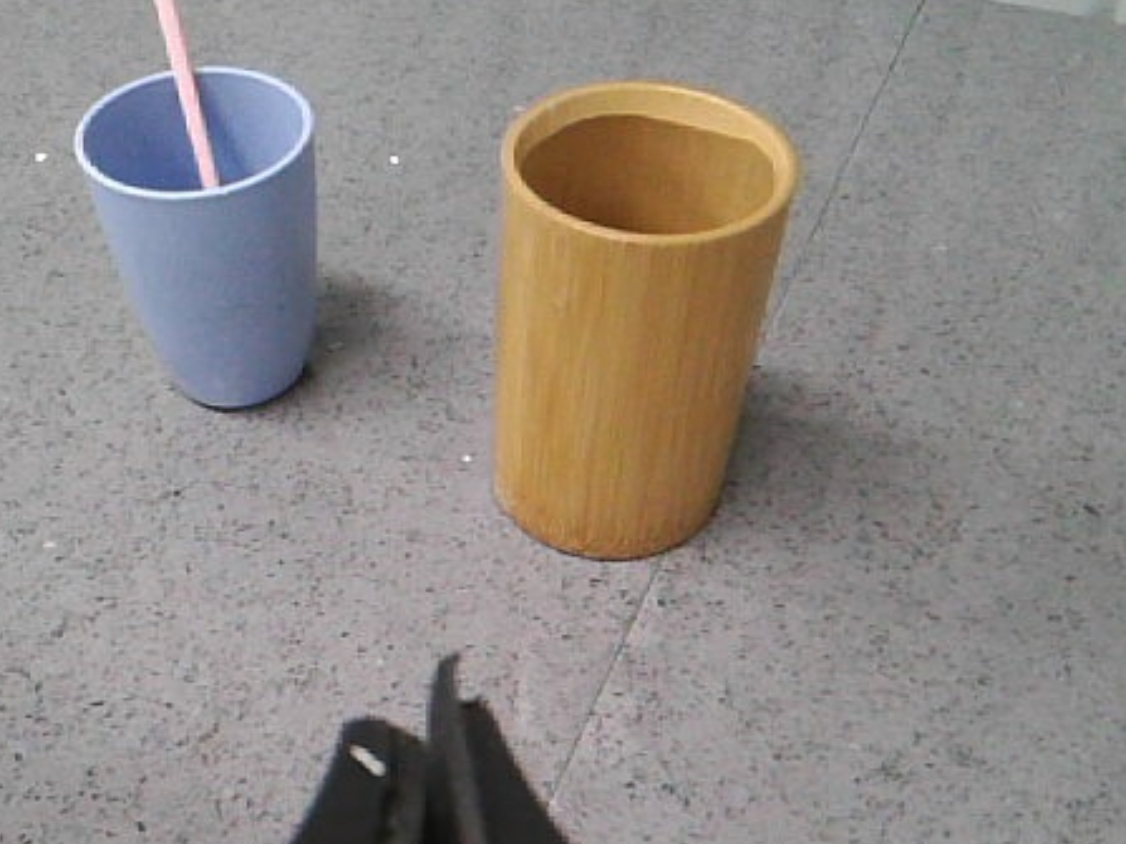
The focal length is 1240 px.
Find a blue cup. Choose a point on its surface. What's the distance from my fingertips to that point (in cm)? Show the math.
Where the fingertips would meet: pixel (429, 809), depth ≈ 11.7 cm
Blue cup: pixel (217, 260), depth ≈ 40.5 cm
Forward = object depth − fingertip depth = 40.5 − 11.7 = 28.8 cm
Right of the fingertips ≈ -6.2 cm
Down from the fingertips ≈ -10.0 cm
Total distance = √(forward² + right² + down²) = √(28.8² + (-6.2)² + (-10.0)²) = 31.1 cm
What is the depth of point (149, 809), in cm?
35.9
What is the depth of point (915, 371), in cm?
47.5
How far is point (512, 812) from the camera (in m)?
0.093
